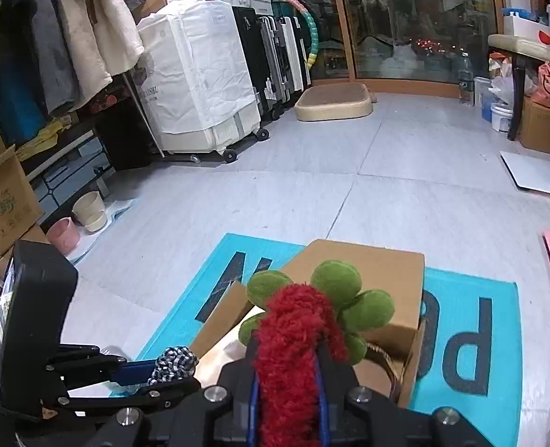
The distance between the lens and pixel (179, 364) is 196 millimeters.
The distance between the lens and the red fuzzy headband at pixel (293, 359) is 89 millimeters.
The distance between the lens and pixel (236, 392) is 77 millimeters.
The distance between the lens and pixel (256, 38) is 1217 millimeters.
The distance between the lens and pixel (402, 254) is 509 millimeters.
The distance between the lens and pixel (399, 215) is 645 millimeters.
